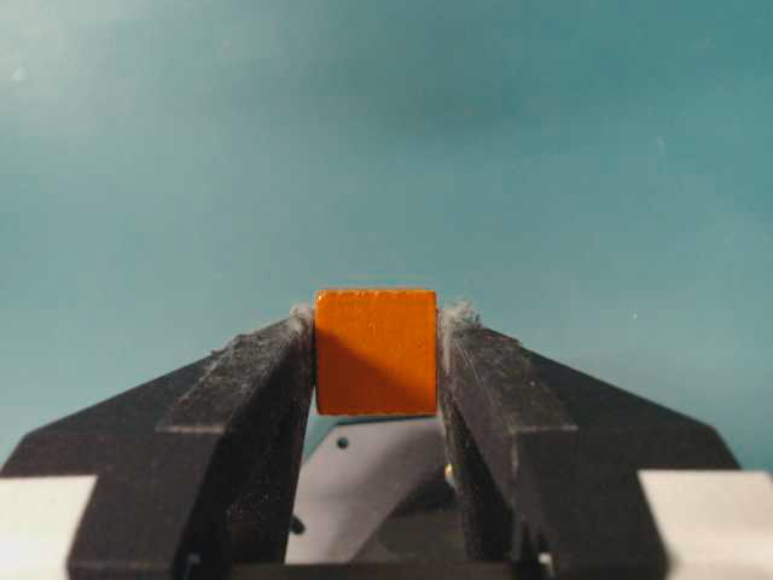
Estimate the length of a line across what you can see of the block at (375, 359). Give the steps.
Physical span ≈ 2.5 cm
Opposite edges: (375, 289), (375, 416)
Apparent span = 416 − 289 = 127 px
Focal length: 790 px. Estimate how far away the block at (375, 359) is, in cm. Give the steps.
Distance = focal length × physical span ÷ apparent span = 790 × 2.5 ÷ 127 = 15.6 cm
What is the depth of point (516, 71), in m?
0.32
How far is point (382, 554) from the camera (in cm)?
29.0
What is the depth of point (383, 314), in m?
0.15
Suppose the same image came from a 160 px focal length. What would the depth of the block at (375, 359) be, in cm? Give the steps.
Distance = focal length × physical span ÷ apparent span = 160 × 2.5 ÷ 127 = 3.1 cm
